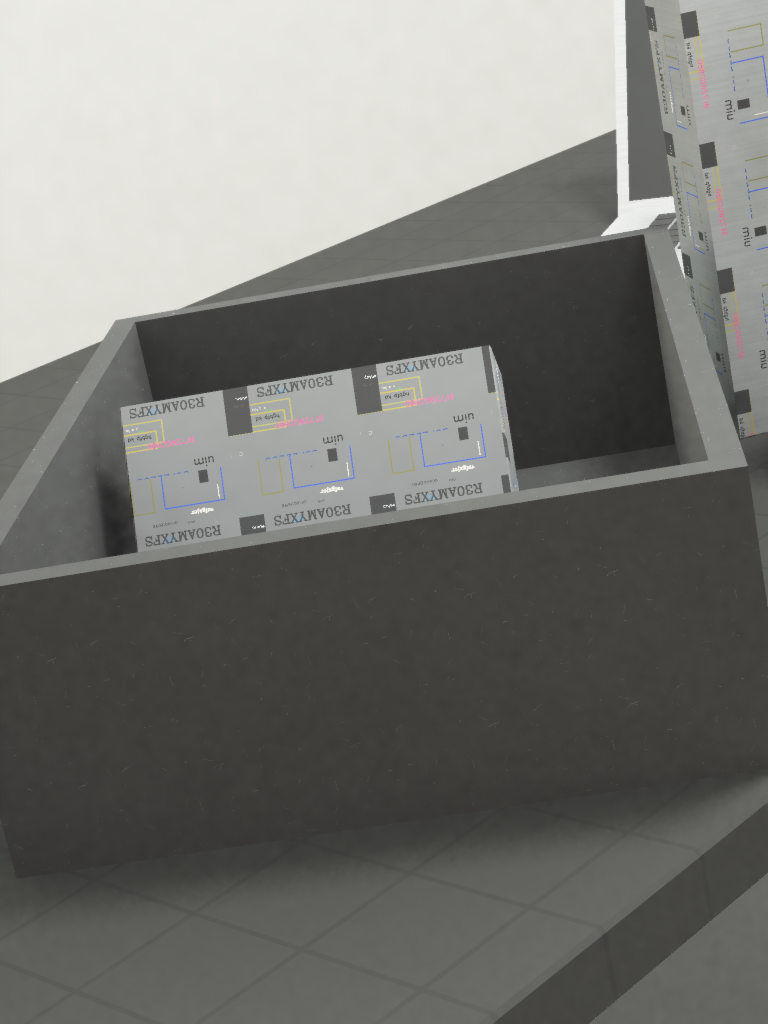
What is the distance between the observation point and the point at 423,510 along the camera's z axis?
2.633ft

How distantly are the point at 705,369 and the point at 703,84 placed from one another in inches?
10.73

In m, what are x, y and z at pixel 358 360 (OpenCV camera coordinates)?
(-0.014, -0.081, 1.178)

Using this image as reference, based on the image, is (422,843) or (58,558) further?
(58,558)

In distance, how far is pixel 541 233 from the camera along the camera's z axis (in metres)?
1.741

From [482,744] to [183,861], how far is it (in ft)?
0.407

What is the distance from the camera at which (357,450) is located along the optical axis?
39.62 inches

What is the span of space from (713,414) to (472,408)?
0.592 ft

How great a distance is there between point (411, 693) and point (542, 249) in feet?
1.325

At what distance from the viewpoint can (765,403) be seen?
1178mm

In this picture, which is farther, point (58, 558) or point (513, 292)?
point (513, 292)

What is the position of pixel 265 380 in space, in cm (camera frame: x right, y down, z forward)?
(-6.4, -7.1, 118.4)

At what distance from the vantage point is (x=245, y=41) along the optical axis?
3873 mm

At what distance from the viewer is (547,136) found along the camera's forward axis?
4.469 metres

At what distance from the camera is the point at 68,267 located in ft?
11.976

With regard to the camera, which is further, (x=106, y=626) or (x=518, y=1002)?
(x=106, y=626)

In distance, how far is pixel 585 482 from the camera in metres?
0.798
